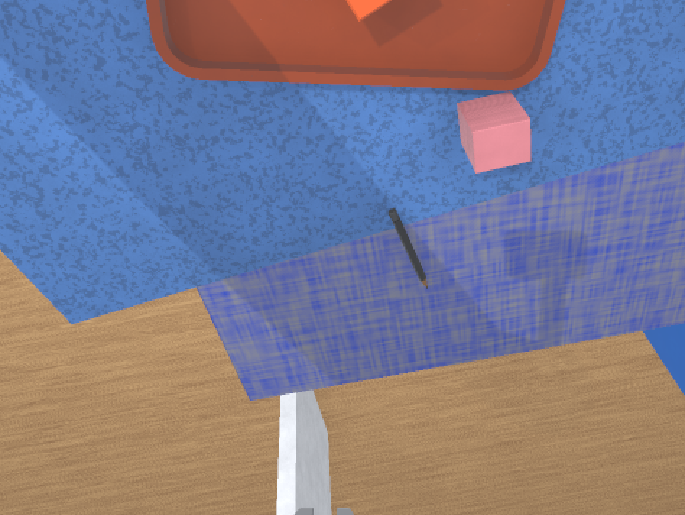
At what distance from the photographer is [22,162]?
0.418 m

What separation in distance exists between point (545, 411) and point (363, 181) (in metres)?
2.122

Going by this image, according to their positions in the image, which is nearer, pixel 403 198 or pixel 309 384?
pixel 403 198

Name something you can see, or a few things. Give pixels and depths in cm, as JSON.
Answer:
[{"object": "block", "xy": [494, 132], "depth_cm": 36.8}, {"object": "tray", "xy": [295, 23], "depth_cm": 35.9}, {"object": "pencil", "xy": [408, 246], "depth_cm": 48.2}]

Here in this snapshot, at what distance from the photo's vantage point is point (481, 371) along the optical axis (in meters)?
2.068

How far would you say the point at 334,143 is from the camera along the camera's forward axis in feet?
1.381

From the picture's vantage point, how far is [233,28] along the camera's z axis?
35.9 centimetres

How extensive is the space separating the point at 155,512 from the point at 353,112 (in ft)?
8.554

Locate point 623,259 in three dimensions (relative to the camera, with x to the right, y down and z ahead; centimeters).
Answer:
(27.2, 0.2, 51.9)

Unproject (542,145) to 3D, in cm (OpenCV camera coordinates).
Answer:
(16.1, -9.0, 43.1)

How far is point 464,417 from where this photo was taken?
2254mm

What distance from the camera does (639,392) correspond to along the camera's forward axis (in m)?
2.233

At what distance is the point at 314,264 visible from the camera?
0.498 m

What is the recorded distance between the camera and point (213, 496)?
8.204 ft

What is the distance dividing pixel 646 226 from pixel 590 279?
74 millimetres

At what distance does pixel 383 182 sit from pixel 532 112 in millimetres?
128
